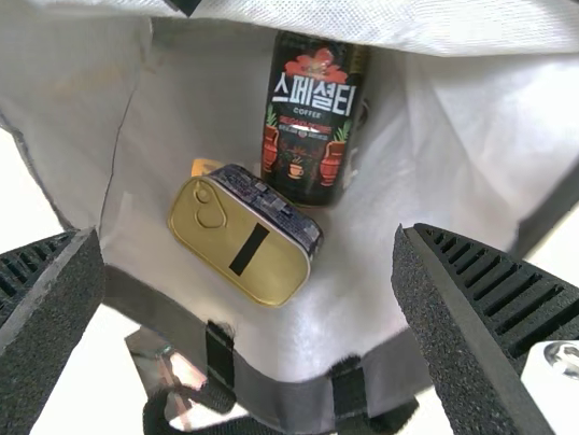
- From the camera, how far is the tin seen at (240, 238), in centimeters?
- roughly 27.8 cm
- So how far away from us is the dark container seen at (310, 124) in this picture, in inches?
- roughly 11.4 in
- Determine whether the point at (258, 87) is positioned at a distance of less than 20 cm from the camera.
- nope
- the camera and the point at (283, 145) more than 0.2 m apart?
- yep
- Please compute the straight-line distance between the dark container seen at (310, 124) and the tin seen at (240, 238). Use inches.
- roughly 3.6 in
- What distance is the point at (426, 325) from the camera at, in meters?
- roughly 0.093 m
